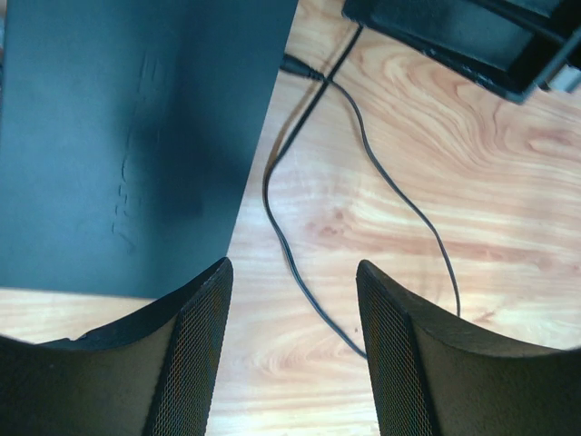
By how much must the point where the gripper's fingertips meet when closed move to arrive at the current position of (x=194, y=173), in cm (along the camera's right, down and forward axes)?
(-4.5, -4.2, 1.3)

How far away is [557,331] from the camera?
37.2 centimetres

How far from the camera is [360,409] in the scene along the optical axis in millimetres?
307

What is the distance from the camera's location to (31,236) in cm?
14.8

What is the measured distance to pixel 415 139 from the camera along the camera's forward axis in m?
0.225

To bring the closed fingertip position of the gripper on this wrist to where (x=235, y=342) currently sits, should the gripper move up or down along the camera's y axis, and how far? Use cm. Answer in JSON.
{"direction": "down", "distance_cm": 6.1}

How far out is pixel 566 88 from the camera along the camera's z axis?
0.136 meters

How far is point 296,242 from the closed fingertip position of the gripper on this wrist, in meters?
0.074

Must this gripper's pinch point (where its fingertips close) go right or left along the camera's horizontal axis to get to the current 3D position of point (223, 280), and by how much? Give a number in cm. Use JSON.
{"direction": "left", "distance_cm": 2.6}

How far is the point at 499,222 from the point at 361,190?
0.135m

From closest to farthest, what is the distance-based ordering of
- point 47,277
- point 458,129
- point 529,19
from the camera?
point 529,19 → point 47,277 → point 458,129

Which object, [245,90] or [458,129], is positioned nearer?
[245,90]

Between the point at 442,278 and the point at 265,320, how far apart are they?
0.146 metres

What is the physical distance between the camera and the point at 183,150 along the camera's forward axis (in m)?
0.156

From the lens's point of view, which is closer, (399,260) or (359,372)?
(399,260)

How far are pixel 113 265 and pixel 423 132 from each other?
0.193 metres

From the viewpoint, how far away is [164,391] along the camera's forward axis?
7.4 cm

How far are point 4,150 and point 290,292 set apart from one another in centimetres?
16.5

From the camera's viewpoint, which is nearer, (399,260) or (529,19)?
(529,19)

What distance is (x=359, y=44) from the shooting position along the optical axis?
190 millimetres

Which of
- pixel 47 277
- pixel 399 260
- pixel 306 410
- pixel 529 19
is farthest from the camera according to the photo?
pixel 306 410

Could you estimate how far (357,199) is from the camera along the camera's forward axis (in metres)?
0.227

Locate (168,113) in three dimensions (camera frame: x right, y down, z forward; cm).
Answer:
(-5.4, -4.5, 14.9)

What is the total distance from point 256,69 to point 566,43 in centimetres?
11.4

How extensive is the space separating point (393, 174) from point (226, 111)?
0.394ft

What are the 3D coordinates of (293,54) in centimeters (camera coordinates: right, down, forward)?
(-0.2, -8.5, 18.1)

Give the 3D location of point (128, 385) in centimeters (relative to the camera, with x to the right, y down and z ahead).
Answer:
(-2.8, 2.7, 5.8)
